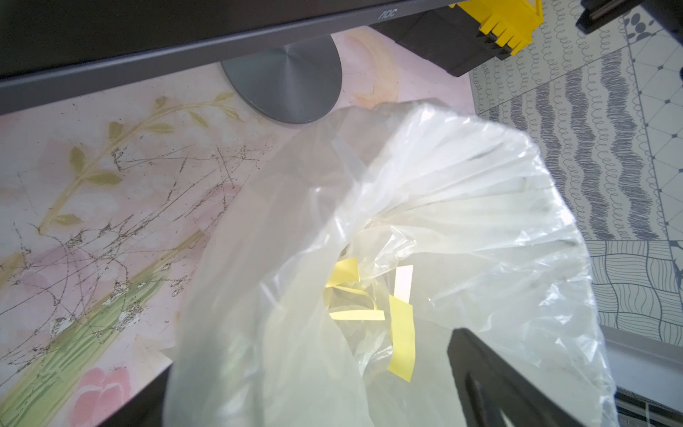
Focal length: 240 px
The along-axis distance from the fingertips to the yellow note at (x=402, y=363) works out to 0.075 m.
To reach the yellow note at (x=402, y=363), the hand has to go right.
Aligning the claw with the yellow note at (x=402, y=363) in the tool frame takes 0.059 m right and 0.132 m down.
